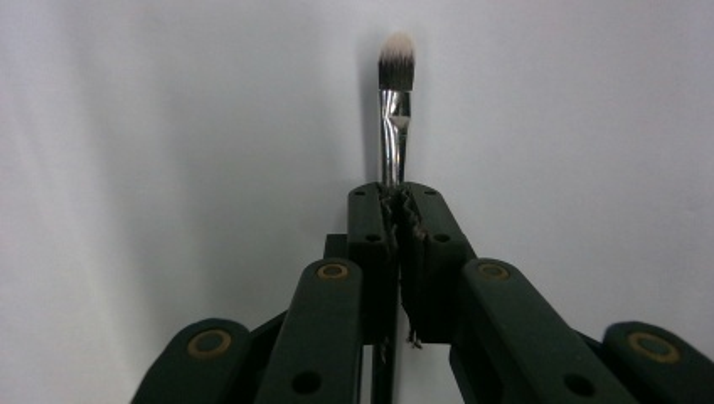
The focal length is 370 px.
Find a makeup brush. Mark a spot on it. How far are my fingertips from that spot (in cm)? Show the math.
Where the fingertips would meet: at (388, 226), depth ≈ 11.4 cm
Makeup brush: at (398, 49), depth ≈ 9.0 cm
Ahead = object depth − fingertip depth = 9.0 − 11.4 = -2.4 cm
Right of the fingertips ≈ 0.1 cm
Down from the fingertips ≈ -4.5 cm
Straight-line distance = √(ahead² + right² + down²) = √((-2.4)² + 0.1² + (-4.5)²) = 5.1 cm
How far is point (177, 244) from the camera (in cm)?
11.4
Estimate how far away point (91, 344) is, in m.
0.123
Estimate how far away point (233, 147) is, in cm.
10.7
